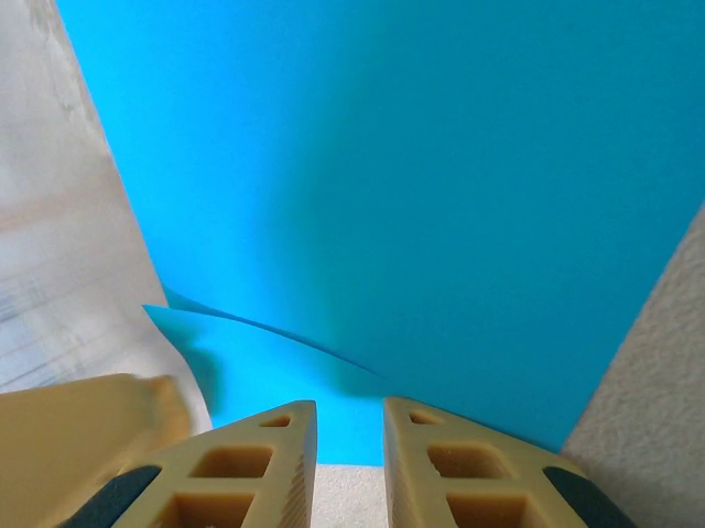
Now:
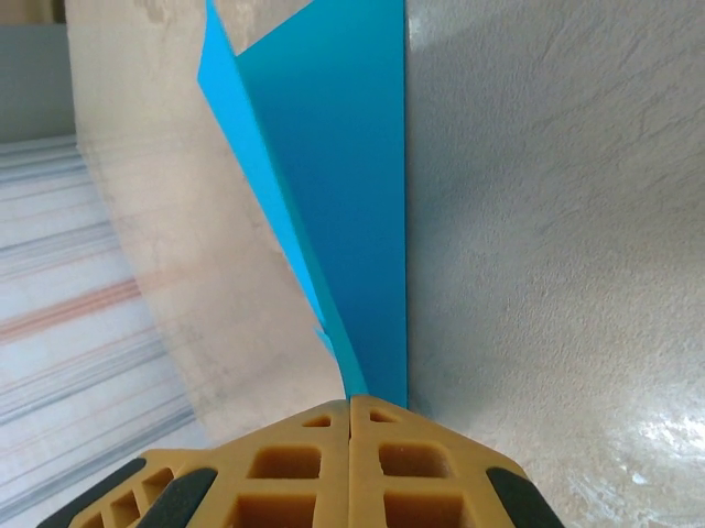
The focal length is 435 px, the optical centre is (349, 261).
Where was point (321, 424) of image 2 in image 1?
on the gripper
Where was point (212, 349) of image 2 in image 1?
[60, 311]
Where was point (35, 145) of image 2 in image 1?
out of view
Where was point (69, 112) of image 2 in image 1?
out of view
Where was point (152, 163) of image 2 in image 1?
out of view
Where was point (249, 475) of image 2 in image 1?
on the gripper
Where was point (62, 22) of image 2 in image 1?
out of view
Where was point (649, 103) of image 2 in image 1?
out of view
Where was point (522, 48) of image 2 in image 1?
out of view
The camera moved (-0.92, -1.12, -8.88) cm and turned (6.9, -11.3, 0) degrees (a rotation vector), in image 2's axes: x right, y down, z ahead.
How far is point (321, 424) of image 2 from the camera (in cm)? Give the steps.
Same point in image 1: it moves with the camera, so can't triangulate
Depth ≈ 8.1 cm
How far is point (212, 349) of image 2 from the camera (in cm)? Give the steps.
Same point in image 1: (60, 311)
Lens distortion: small
Corrected for the turn = (60, 311) rotated by (-6.9, 11.3, 0) degrees = (166, 357)
Shift in x = 166 - 212 = -46 px
Pixels from centre = 166 - 349 = -183 px
Depth = (focal length × move right - pixels from centre × move ahead) / shift = (435 × (-0.92) - (-183) × (-8.88)) / (-46) = (-400.2 - 1625.04) / (-46) = -2025.24 / (-46) = 44.0 cm
